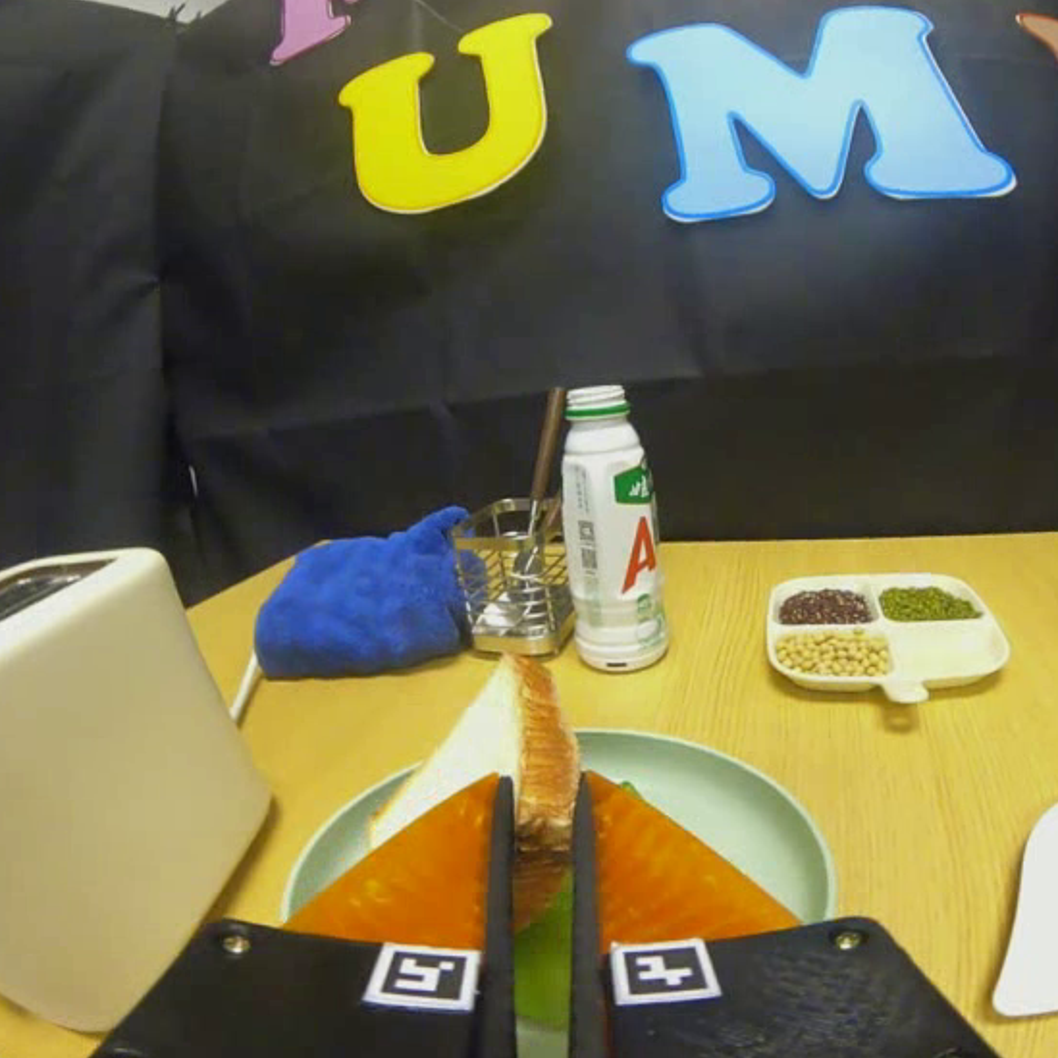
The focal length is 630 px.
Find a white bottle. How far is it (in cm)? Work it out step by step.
Location: (615, 530)
Edges: (563, 533), (657, 524)
Size in pixels = √((657 - 563)² + (533 - 524)²) = 94 px
Real size ≈ 5.9 cm
Depth = focal length × real size / size in pixels = 630 × 5.9 / 94 = 39.5 cm
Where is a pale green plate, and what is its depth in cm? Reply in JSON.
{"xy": [762, 825], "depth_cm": 22.1}
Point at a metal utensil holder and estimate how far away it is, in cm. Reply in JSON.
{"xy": [511, 579], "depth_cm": 44.9}
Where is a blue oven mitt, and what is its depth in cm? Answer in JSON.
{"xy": [361, 598], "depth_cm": 45.3}
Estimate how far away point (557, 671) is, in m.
0.426
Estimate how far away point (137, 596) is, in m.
0.202
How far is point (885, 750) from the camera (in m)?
0.279
